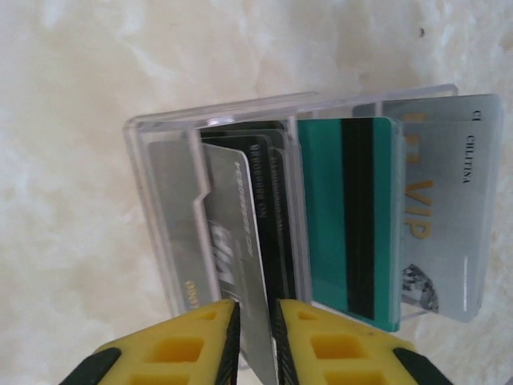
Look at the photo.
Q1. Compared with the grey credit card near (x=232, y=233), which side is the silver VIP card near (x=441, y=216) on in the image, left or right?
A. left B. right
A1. B

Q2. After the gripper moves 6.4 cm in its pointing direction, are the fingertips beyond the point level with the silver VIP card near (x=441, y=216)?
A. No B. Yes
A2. B

